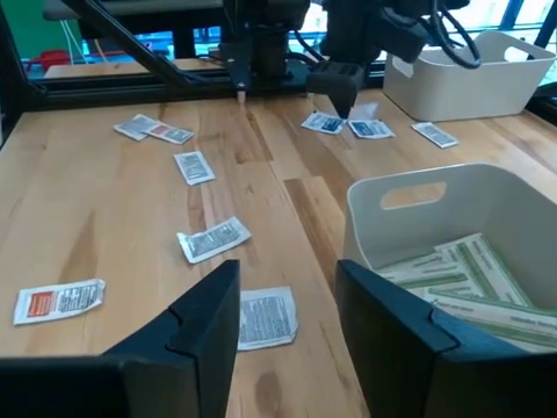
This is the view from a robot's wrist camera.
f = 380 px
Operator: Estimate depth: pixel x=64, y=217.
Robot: About 34.4 centimeters
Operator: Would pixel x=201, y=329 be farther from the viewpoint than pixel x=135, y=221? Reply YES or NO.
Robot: NO
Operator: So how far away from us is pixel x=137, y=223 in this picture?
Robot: About 34.3 centimeters
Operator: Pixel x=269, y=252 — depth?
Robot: About 32.6 centimeters
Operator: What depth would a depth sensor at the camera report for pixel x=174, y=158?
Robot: About 42.9 centimeters
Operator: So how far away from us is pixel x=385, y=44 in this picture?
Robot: About 40.7 centimeters
